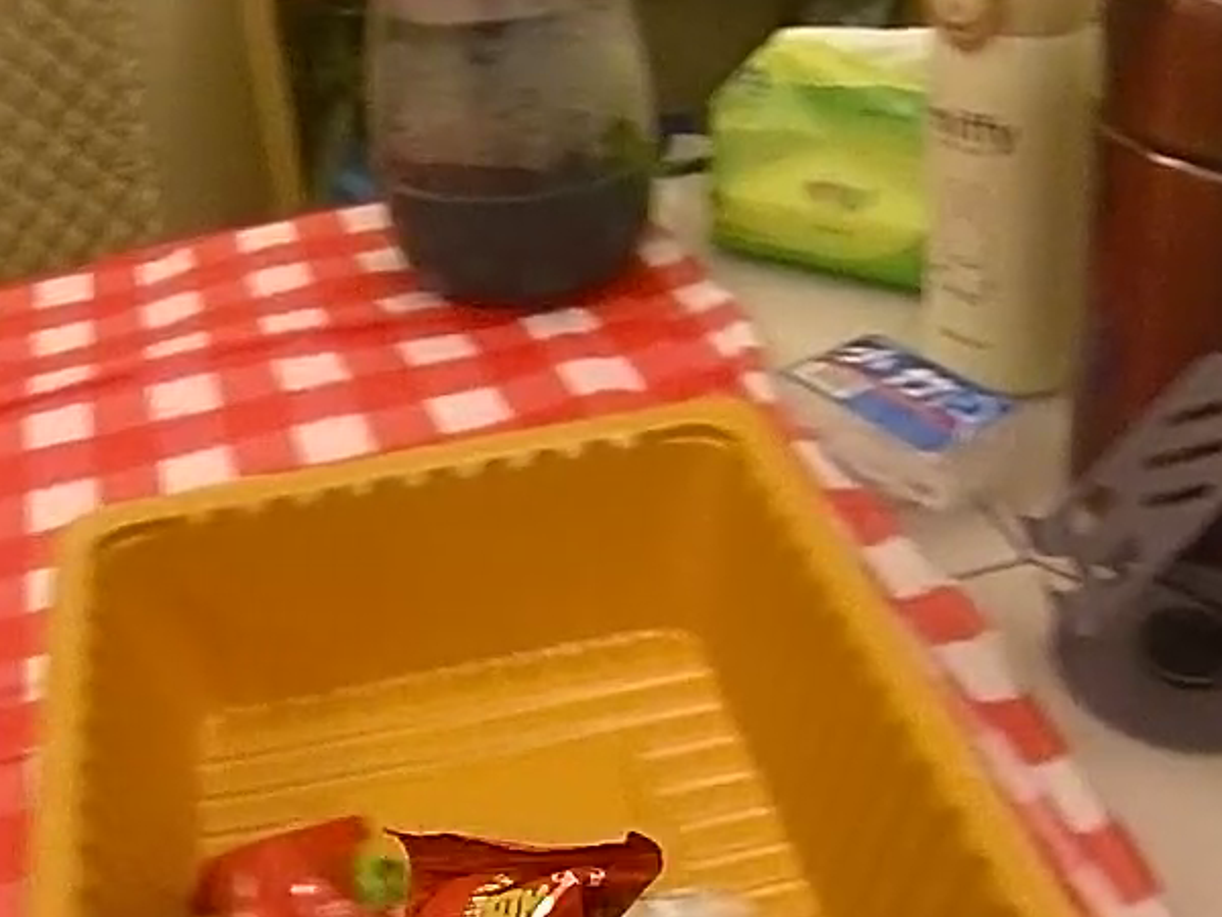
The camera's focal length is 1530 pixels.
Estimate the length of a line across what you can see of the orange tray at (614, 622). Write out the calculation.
Actual size ~ 22.5 cm
Opposite edges: (47, 717), (971, 753)
Size in pixels = sqrt((971 - 47)**2 + (753 - 717)**2) = 925 px
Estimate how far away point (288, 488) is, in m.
0.452
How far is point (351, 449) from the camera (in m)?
0.592
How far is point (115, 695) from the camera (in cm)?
40.8
